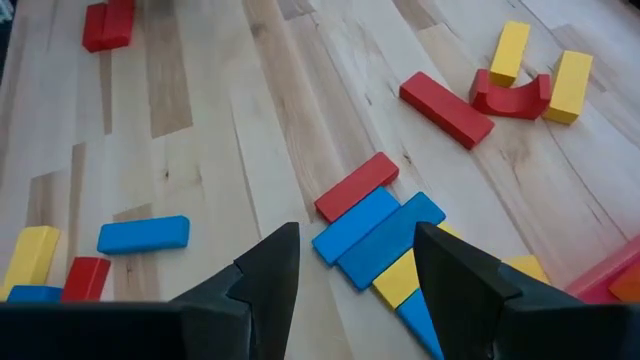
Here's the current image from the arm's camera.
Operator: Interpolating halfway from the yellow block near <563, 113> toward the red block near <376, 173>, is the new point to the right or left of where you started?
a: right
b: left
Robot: b
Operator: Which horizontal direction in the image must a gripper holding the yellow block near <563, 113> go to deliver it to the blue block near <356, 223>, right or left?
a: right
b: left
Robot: b
